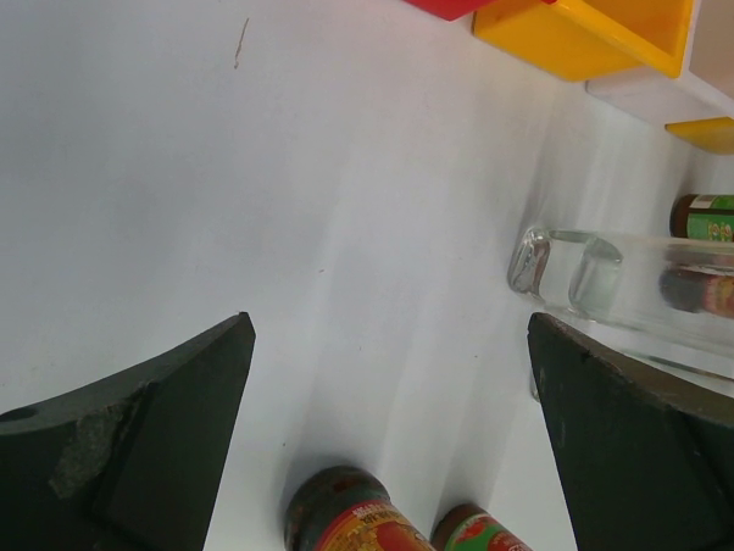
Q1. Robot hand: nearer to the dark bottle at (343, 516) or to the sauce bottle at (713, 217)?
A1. dark bottle

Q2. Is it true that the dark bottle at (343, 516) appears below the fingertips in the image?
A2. yes

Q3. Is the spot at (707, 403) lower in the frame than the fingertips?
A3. yes

